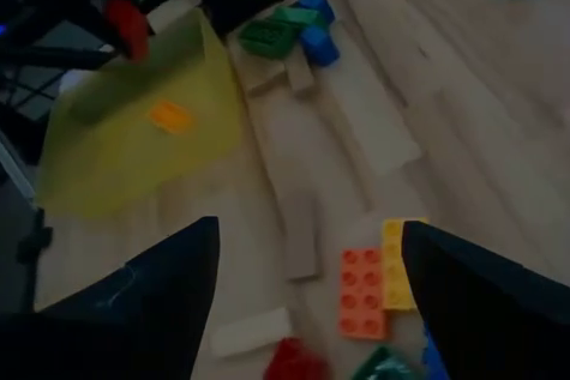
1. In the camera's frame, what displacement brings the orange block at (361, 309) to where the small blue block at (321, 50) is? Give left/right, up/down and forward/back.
1.4 cm to the left, 21.9 cm up and 13.3 cm forward
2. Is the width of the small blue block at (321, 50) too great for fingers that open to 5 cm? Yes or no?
no
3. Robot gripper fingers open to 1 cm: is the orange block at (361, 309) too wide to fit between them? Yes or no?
yes
